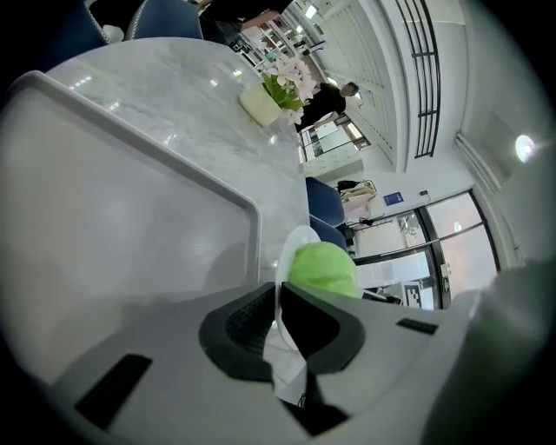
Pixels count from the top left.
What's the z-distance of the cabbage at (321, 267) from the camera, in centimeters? approx. 12.6 cm
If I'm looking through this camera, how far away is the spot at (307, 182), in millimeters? approx. 870 mm
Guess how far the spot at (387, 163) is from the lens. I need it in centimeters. approx. 282.2 cm
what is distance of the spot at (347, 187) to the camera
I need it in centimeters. approx. 297.0 cm
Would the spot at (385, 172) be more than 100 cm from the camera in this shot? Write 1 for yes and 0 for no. 1
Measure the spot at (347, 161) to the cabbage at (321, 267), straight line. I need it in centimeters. approx. 402.5 cm
